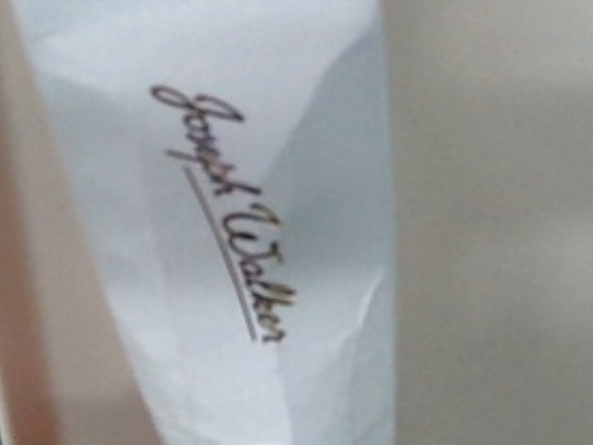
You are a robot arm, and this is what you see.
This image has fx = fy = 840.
- far object the red cookie box at 218,243 vs pixel 529,329: pixel 529,329
- pixel 521,50 distance from lens: 0.170m
- distance camera to pixel 505,127: 0.176m
- pixel 508,304 depth (from camera): 0.193m
- viewer distance to pixel 392,50: 0.170m
- the red cookie box at 218,243 → pixel 529,329 length: 0.111m
- closest between pixel 48,345 and pixel 127,65: pixel 127,65
